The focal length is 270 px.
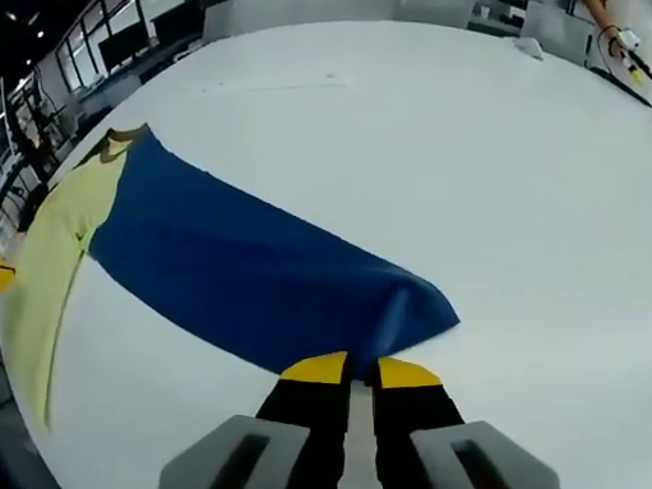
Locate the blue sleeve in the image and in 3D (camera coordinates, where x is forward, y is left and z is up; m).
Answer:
(251, 271), at (0.162, 0.046, -0.017)

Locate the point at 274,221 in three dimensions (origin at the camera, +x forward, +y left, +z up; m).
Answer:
(0.182, 0.035, 0.015)

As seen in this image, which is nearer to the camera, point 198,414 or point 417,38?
point 198,414

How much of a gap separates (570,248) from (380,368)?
166 mm

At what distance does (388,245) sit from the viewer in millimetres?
161

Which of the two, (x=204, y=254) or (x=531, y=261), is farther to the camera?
(x=204, y=254)

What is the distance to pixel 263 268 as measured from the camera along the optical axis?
0.16 meters

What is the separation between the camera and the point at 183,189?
219 mm

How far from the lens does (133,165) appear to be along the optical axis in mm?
267

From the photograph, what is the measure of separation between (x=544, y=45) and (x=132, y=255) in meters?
2.14

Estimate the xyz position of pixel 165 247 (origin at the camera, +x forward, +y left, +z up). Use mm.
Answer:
(184, 126, -3)

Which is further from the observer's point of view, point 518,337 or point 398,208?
point 398,208

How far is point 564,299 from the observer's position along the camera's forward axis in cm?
11.7

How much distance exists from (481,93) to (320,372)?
363 mm

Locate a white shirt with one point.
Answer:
(628, 3)

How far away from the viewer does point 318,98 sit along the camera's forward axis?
0.939ft

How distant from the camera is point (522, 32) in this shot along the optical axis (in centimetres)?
94.5

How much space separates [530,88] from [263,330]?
483 mm

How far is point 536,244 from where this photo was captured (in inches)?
5.62
